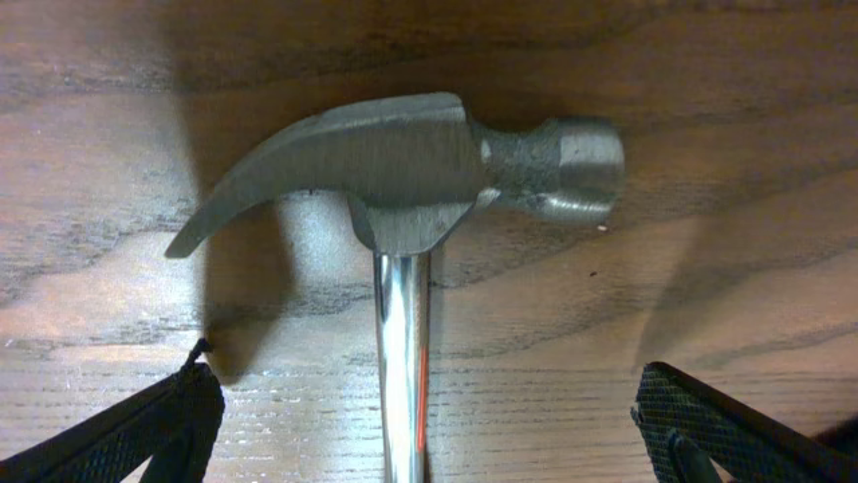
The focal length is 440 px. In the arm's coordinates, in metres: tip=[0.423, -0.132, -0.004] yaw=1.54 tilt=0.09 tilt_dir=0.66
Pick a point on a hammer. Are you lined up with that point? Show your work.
Hammer: at (421, 167)
Where the gripper would land: (423, 397)
Error right in the picture ≈ -0.001 m
Error up in the picture ≈ 0.056 m
Picture right, in the arm's axes = (cos(yaw), sin(yaw)) = (cos(1.54), sin(1.54)) = (0.031, 1.000)
Picture up, in the arm's axes = (-sin(yaw), cos(yaw)) = (-1.000, 0.031)
Move = error right × picture right + error up × picture up = -0.001 × (0.031, 1.000) + 0.056 × (-1.000, 0.031) = (-0.056, 0.001) m
Goal = tip + move = (0.423, -0.132) + (-0.056, 0.001) = (0.367, -0.131) m
Distance to move = √((-0.056)² + 0.001²) = 0.056 m
Lined up (within 0.02 m)? 0.056 ≥ 0.02, so no
